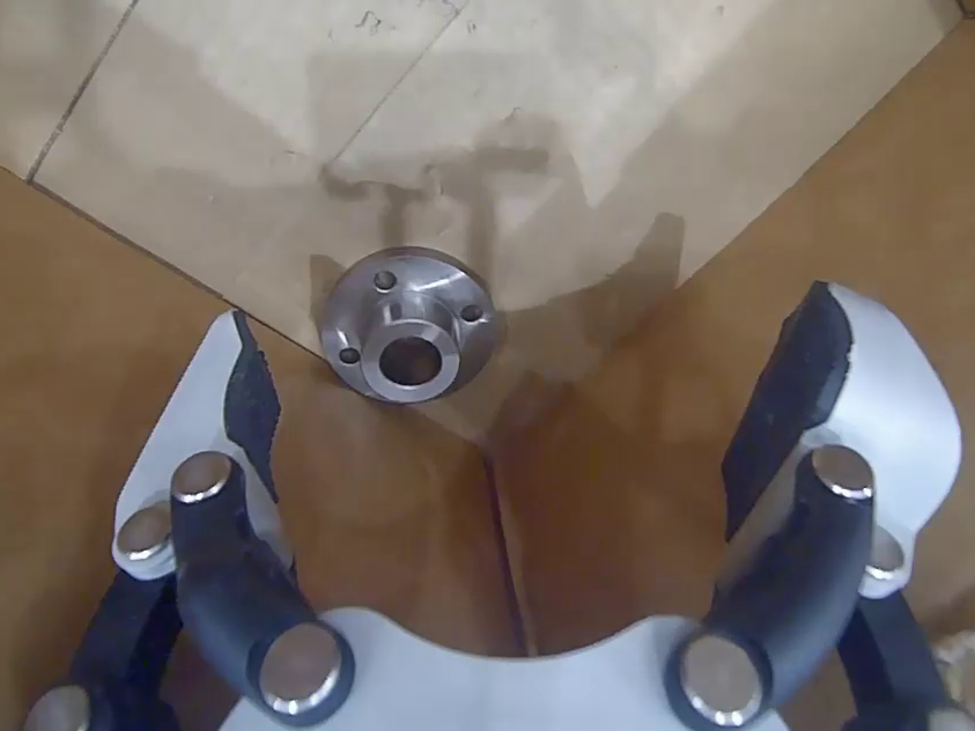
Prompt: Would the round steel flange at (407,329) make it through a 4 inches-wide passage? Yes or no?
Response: Yes.

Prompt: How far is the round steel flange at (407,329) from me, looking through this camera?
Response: 20.1 centimeters.

